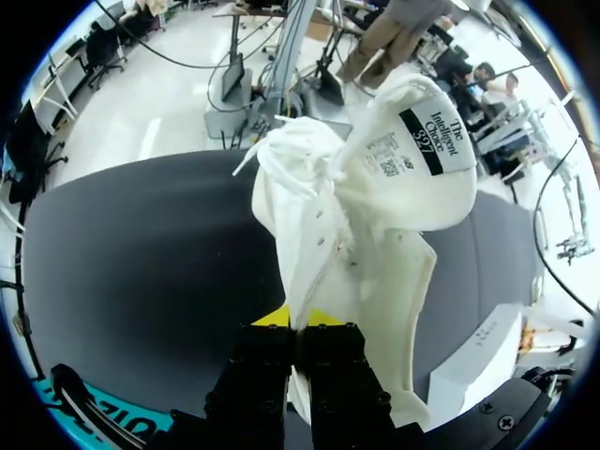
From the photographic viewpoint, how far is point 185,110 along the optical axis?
1092 mm

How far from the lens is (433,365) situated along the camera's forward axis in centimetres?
25.3

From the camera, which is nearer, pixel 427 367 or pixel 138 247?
pixel 138 247

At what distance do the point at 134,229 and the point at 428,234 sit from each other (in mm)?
481

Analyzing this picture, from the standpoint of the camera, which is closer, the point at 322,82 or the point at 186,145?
the point at 322,82

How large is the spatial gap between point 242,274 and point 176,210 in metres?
0.123

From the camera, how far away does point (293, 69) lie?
2.342ft

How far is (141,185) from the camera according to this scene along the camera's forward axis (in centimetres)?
21.9

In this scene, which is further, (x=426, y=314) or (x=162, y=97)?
(x=162, y=97)

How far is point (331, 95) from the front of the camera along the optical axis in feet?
2.924

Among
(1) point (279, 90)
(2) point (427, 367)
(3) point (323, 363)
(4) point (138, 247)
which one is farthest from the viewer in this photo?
(1) point (279, 90)

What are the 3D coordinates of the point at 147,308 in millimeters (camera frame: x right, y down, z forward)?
(-198, 102, 185)

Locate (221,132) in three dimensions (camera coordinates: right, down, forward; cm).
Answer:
(-40.8, -50.5, 88.0)

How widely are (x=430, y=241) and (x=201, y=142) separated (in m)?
1.288

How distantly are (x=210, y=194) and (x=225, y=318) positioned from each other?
0.159 metres

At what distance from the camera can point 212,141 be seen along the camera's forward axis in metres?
1.034

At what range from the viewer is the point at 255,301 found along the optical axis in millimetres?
223

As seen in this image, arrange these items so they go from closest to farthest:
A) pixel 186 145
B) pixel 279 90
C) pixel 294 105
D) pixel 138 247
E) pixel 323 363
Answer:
pixel 323 363 < pixel 138 247 < pixel 279 90 < pixel 294 105 < pixel 186 145

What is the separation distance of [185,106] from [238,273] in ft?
5.082

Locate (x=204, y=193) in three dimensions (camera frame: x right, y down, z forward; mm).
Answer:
(-128, -49, 240)

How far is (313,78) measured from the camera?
90.9 cm

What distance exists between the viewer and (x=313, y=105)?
0.889 metres

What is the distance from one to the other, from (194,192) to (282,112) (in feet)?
3.051
